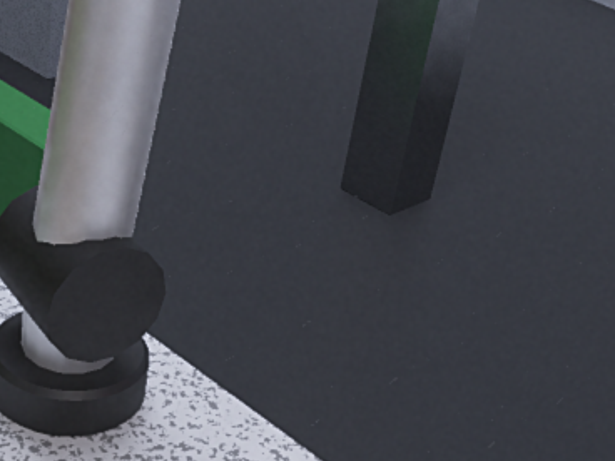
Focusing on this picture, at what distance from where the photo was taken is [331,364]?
6.406ft

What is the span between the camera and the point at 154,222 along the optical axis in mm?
2253

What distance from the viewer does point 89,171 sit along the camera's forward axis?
0.671m

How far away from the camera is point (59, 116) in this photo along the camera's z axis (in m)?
0.668

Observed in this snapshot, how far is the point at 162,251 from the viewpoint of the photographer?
2.169 meters
